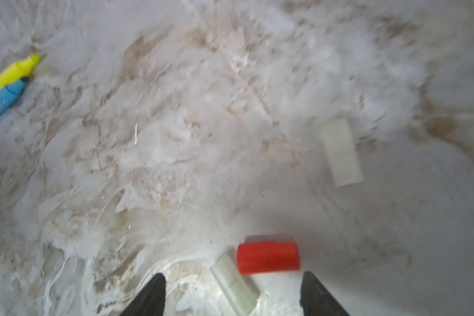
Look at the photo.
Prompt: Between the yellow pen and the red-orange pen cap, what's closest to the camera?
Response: the red-orange pen cap

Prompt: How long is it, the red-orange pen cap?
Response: 0.039 meters

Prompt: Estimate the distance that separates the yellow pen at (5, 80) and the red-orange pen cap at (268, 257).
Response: 0.338 meters

